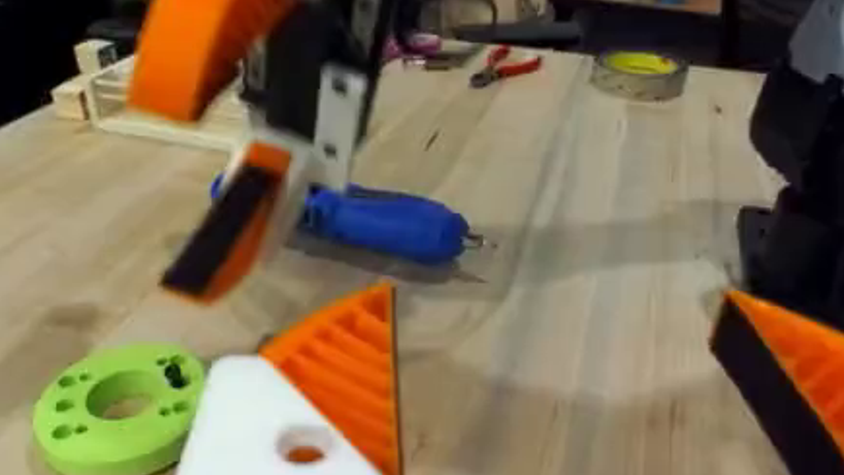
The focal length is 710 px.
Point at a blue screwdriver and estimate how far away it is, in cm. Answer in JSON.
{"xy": [369, 220], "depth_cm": 49.8}
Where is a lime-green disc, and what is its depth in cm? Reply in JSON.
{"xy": [123, 411], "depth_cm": 38.3}
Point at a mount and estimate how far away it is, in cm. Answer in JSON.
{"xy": [76, 431], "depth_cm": 35.1}
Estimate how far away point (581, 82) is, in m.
0.84
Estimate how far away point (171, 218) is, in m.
0.57
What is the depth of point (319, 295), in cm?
47.8
